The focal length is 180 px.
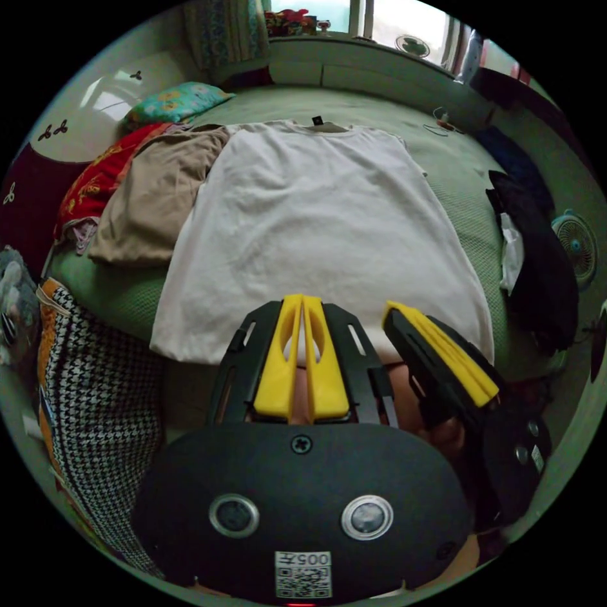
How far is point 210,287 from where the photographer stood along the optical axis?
26.1cm

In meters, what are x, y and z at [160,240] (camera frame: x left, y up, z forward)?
(0.252, 0.113, 0.252)

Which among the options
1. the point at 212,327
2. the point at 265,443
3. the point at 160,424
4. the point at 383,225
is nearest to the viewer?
the point at 265,443

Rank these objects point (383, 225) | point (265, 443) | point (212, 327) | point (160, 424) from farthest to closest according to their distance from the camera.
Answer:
point (160, 424), point (383, 225), point (212, 327), point (265, 443)

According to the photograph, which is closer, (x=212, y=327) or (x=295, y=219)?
(x=212, y=327)

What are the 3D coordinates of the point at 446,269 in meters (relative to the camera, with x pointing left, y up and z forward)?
(-0.252, 0.061, 0.258)

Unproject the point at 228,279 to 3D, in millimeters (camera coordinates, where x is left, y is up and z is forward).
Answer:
(115, 37, 265)

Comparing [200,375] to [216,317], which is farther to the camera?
[200,375]

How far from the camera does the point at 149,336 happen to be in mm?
271

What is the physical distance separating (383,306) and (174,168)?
0.478 meters

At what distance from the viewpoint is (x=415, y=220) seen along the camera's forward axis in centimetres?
29.1

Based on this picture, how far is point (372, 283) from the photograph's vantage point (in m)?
0.255

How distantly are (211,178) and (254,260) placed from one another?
0.736 feet

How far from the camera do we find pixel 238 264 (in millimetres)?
271

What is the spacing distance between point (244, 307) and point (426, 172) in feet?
1.733

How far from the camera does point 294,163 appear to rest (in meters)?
0.336

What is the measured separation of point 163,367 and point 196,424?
29.2cm

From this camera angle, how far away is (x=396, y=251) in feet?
0.888

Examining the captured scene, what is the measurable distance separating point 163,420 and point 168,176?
966 millimetres

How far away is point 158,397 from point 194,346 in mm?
699

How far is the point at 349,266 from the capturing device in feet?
0.866

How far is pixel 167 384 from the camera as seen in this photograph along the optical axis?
654 millimetres

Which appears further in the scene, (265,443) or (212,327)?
(212,327)
